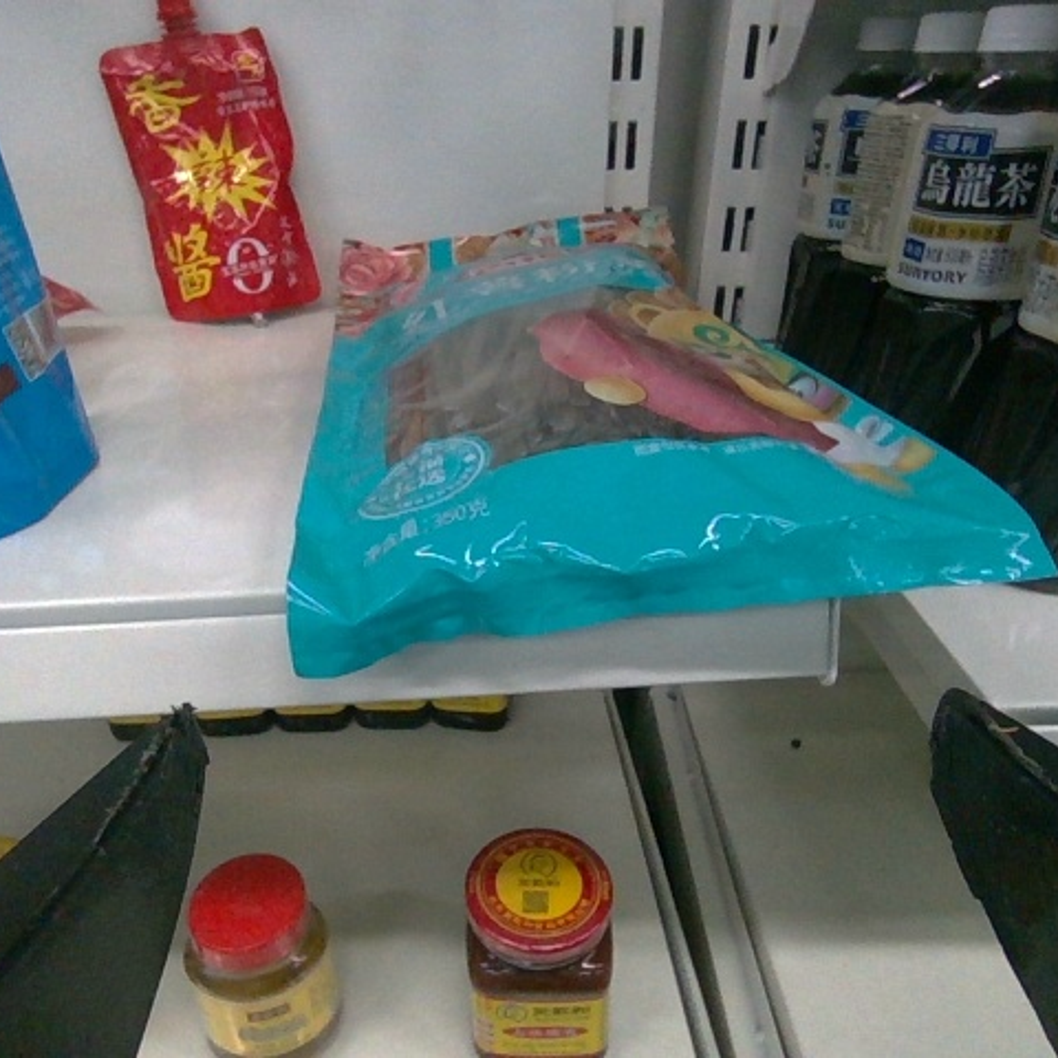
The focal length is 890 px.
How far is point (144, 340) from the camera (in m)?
0.501
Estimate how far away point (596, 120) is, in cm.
52.5
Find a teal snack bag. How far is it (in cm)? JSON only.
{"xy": [640, 441], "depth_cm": 25.8}
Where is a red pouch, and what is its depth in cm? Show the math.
Pixel: (210, 177)
Opposite edges: (137, 180), (291, 136)
Size in the image = sqrt((291 - 137)^2 + (180 - 136)^2) = 160 px
Real size ≈ 9.2 cm
Distance = focal length * real size / size in the image = 890 * 9.2 / 160 = 51.2 cm
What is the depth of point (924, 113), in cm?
38.7
